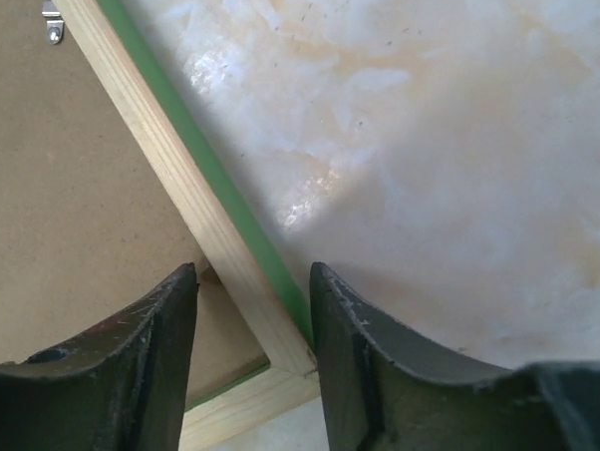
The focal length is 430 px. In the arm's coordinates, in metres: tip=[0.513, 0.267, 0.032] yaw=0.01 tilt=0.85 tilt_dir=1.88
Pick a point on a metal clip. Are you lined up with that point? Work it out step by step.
Metal clip: pixel (55, 24)
Where the gripper would land if lowered straight down: (254, 273)
Error right in the image ≈ -0.080 m
Error up in the image ≈ 0.092 m
Image right, in the arm's axes = (cos(yaw), sin(yaw)) = (cos(0.01), sin(0.01)) = (1.000, 0.010)
Image up, in the arm's axes = (-sin(yaw), cos(yaw)) = (-0.010, 1.000)
Move = error right · image right + error up · image up = -0.080 · (1.000, 0.010) + 0.092 · (-0.010, 1.000) = (-0.081, 0.091) m
New position = tip + move = (0.513, 0.267) + (-0.081, 0.091) = (0.432, 0.358) m
Length of the move = √((-0.081)² + 0.091²) = 0.122 m
Lined up (within 0.02 m)? 0.122 ≥ 0.02, so no
